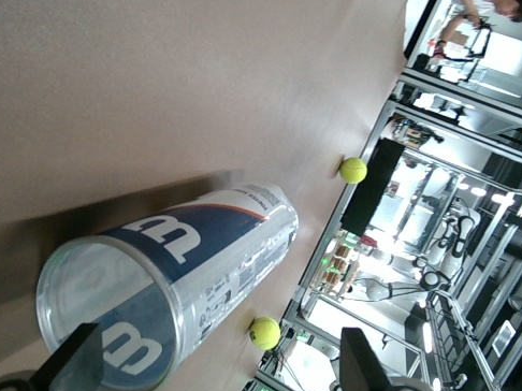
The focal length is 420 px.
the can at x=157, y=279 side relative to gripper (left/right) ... left
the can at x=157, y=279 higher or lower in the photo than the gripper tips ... higher
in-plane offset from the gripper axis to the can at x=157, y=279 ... left 0.026 m; up 0.027 m
